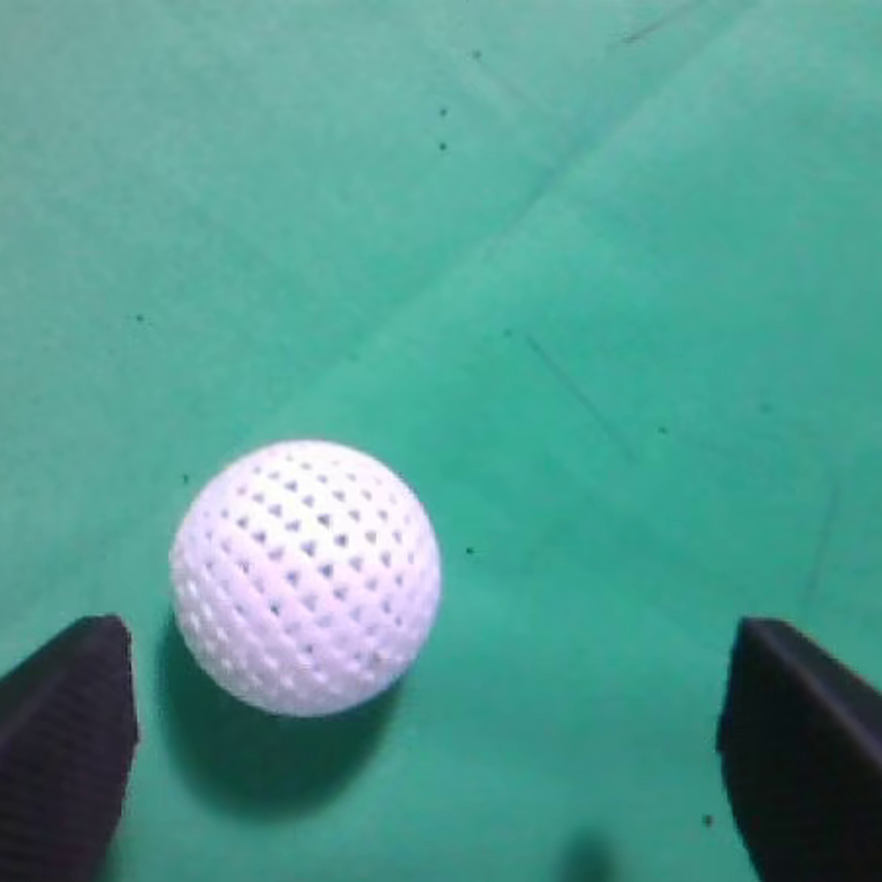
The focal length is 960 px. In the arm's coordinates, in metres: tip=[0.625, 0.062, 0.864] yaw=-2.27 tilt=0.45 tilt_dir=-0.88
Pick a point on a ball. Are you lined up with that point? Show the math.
Ball: at (304, 549)
Spot straight below the gripper: (427, 673)
Offset right in the image ≈ -0.016 m
Offset up in the image ≈ 0.018 m
Image right, in the arm's axes = (cos(yaw), sin(yaw)) = (cos(-2.27), sin(-2.27)) = (-0.644, -0.765)
Image up, in the arm's axes = (-sin(yaw), cos(yaw)) = (0.765, -0.644)
Move = offset right × image right + offset up × image up = -0.016 × (-0.644, -0.765) + 0.018 × (0.765, -0.644) = (0.024, 0.001) m
New position = tip + move = (0.625, 0.062) + (0.024, 0.001) = (0.649, 0.063) m
Distance to move = √(0.024² + 0.001²) = 0.024 m
Lined up (within 0.02 m)? 0.024 ≥ 0.02, so no
